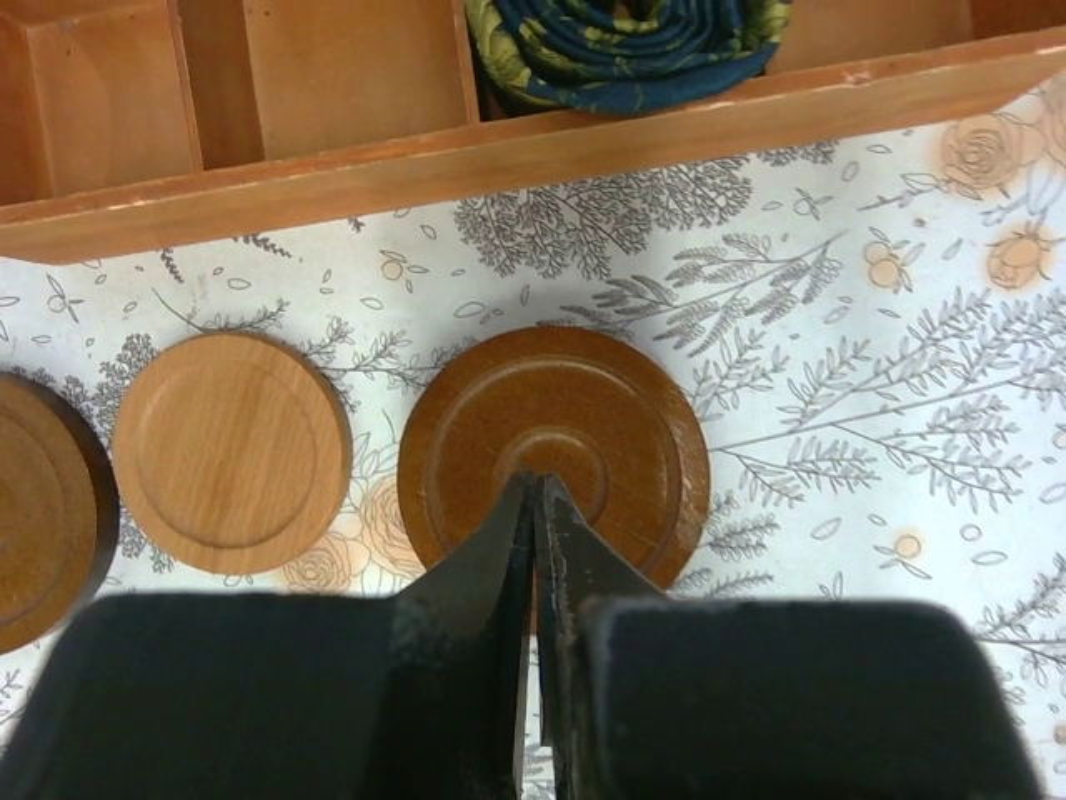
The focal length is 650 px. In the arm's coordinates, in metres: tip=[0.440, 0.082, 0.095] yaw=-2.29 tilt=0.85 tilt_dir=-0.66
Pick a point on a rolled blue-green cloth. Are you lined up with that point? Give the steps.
Rolled blue-green cloth: pixel (625, 40)
Going straight down, the gripper lands at: (554, 455)
Error right in the picture ≈ 0.023 m
Error up in the picture ≈ 0.125 m
Picture right, in the arm's axes = (cos(yaw), sin(yaw)) = (cos(-2.29), sin(-2.29)) = (-0.659, -0.752)
Picture up, in the arm's axes = (-sin(yaw), cos(yaw)) = (0.752, -0.659)
Move = error right * picture right + error up * picture up = 0.023 * (-0.659, -0.752) + 0.125 * (0.752, -0.659) = (0.079, -0.100) m
Target = tip + move = (0.440, 0.082) + (0.079, -0.100) = (0.519, -0.018) m
Length of the move = sqrt(0.079^2 + (-0.100)^2) = 0.127 m
Lined up (within 0.02 m)? 0.127 >= 0.02, so no
